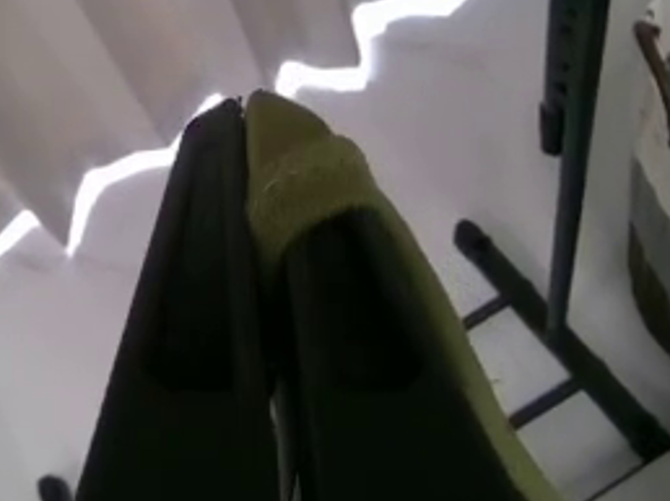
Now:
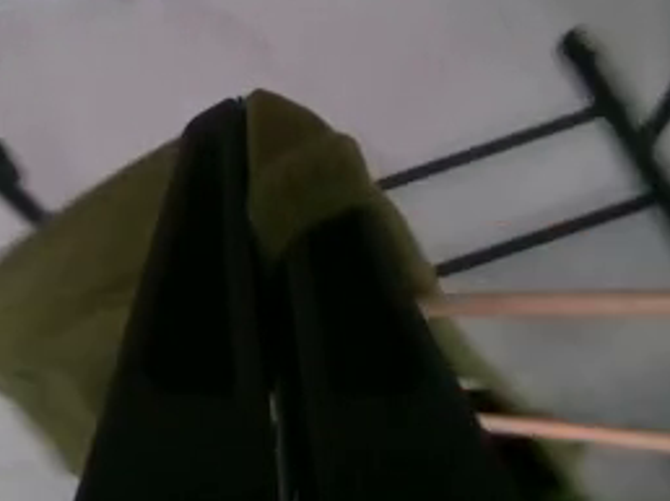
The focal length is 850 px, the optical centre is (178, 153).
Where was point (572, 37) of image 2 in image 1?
[463, 229]
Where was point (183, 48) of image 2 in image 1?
[102, 310]
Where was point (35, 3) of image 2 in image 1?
out of view
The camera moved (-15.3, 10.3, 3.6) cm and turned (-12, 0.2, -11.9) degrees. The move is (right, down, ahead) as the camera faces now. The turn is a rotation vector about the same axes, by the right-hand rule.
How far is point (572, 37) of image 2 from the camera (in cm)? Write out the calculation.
Same point in image 1: (463, 229)
Lens distortion: small
Without the rotation = (463, 229) rotated by (12, -0.2, 11.9) degrees = (455, 108)
Disparity in x = 455 - 572 = -117 px
Pixels from centre = 455 - 178 = 277 px
Depth = (focal length × move right - pixels from centre × move ahead) / disparity = (850 × (-15.3) - 277 × 3.6) / (-117) = (-13005 - 997.2) / (-117) = -14002.2 / (-117) = 119.7 cm
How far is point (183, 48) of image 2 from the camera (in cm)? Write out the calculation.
Same point in image 1: (102, 310)
Lens distortion: small
Without the rotation = (102, 310) rotated by (12, -0.2, 11.9) degrees = (88, 113)
Disparity in x = 88 - 183 = -95 px
Pixels from centre = 88 - 178 = -90 px
Depth = (focal length × move right - pixels from centre × move ahead) / disparity = (850 × (-15.3) - (-90) × 3.6) / (-95) = (-13005 - (-324)) / (-95) = -12681 / (-95) = 133.5 cm
